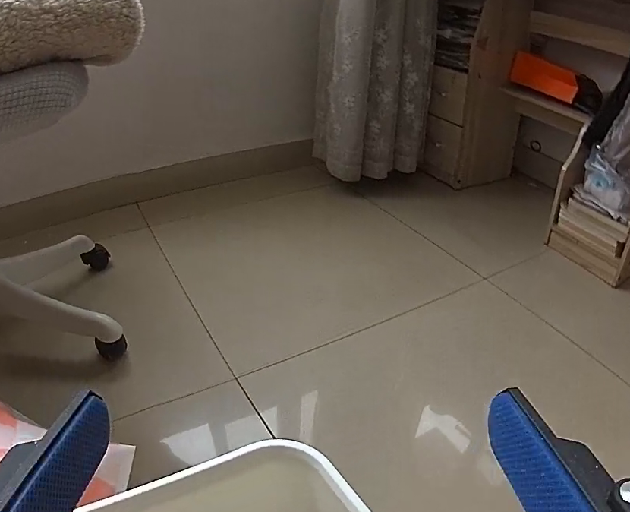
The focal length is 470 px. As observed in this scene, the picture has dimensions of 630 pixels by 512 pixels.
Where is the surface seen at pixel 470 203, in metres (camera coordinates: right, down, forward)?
(0.458, -0.154, 1.327)

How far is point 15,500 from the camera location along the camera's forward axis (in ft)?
0.210

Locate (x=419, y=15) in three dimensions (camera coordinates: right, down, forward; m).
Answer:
(0.290, -0.662, 1.150)

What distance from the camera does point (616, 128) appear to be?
853 millimetres

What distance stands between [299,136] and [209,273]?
2.186 ft

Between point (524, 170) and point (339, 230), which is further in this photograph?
point (524, 170)

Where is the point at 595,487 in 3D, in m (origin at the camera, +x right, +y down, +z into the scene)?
(0.053, 0.043, 0.069)

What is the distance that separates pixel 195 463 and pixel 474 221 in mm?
961

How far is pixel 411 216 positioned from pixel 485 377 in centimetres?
58.6

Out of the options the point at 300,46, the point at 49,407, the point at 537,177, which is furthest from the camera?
the point at 537,177

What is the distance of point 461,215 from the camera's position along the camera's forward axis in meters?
1.264

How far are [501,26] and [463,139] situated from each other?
37.5 centimetres

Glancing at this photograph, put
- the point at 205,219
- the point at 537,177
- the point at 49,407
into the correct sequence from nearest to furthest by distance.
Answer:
the point at 49,407 < the point at 205,219 < the point at 537,177

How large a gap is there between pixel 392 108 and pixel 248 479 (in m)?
1.114

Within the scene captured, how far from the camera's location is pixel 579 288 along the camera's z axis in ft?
3.216

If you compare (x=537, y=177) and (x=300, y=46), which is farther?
(x=537, y=177)

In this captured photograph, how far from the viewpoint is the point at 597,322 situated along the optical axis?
87.5 cm

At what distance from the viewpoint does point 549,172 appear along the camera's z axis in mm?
1476

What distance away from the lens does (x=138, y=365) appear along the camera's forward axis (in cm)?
75.0

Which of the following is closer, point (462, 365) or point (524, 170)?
point (462, 365)

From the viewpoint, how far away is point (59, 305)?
0.704m

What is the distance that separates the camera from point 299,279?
0.987 m

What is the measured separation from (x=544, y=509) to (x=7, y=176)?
1343 mm
